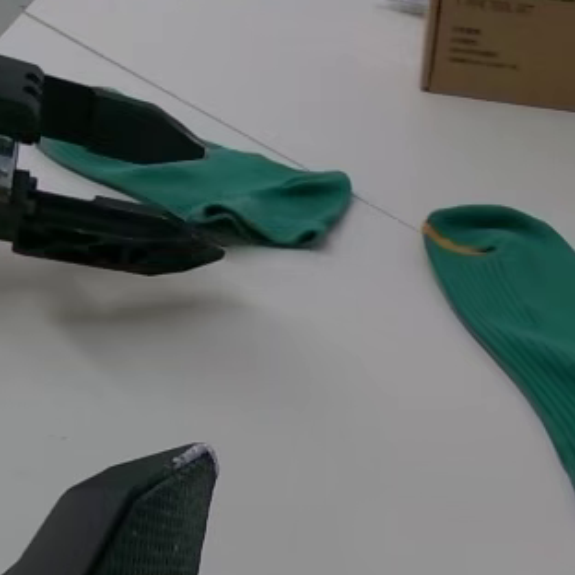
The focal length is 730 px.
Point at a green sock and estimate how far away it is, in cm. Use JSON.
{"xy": [260, 201], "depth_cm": 36.8}
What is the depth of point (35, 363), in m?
0.267
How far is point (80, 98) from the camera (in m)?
0.295
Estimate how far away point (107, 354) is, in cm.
27.3
